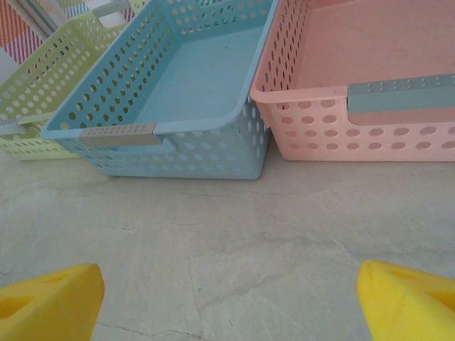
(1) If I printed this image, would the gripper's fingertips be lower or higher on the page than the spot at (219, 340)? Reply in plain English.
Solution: The gripper's fingertips are higher in the image.
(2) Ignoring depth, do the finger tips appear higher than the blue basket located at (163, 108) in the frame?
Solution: No.
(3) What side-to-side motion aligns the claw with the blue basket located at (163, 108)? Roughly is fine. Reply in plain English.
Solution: 8 centimetres to the left to line up with the blue basket located at (163, 108).
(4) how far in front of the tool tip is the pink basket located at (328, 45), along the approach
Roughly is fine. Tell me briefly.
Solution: 29 centimetres or so.
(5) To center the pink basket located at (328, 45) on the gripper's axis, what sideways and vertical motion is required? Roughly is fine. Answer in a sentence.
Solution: In the gripper's frame, pointing the fingers straight at the pink basket located at (328, 45) calls for a shift of 12 centimetres to the right and 6 centimetres up.
